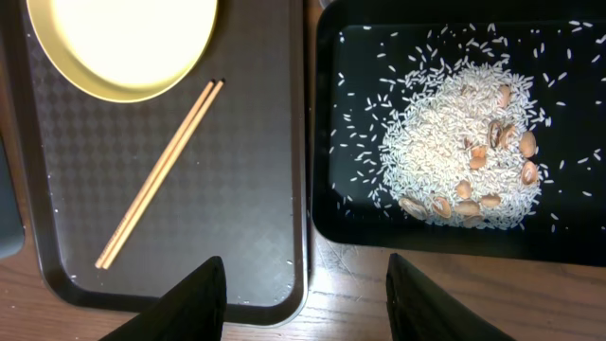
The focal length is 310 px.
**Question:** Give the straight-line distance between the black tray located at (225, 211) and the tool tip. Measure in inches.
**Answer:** 8.6 in

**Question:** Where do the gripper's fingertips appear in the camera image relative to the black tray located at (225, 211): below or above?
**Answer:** below

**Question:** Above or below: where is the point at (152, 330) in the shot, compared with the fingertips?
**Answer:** below

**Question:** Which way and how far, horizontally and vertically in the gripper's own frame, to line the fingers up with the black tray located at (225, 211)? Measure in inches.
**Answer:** 2.9 in left, 3.6 in down

